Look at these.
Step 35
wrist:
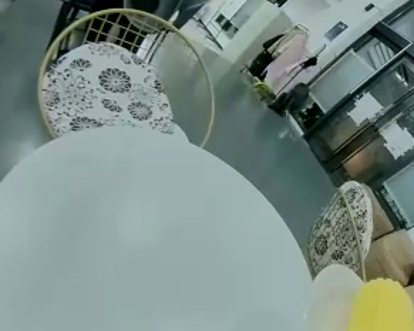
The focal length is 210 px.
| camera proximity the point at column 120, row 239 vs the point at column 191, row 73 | the point at column 120, row 239 |
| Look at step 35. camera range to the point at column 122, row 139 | 15.0 inches |
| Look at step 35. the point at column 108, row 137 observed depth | 14.4 inches |
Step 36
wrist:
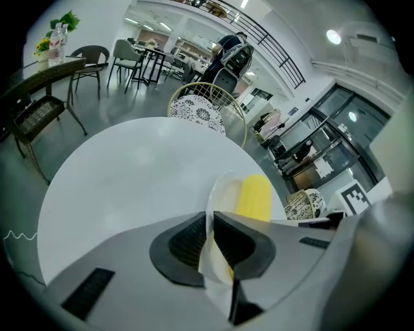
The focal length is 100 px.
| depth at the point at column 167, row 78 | 90.7 inches |
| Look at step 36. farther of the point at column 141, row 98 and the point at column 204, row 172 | the point at column 141, row 98 |
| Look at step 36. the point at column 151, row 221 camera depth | 3.5 inches |
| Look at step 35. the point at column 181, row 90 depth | 105.1 inches |
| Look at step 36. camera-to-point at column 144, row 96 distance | 55.6 inches |
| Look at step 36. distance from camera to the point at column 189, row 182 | 5.7 inches |
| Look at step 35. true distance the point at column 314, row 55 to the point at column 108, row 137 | 170.0 inches |
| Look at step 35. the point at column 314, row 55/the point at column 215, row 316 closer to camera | the point at column 215, row 316 |
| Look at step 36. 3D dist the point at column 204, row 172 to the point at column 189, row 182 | 1.4 inches |
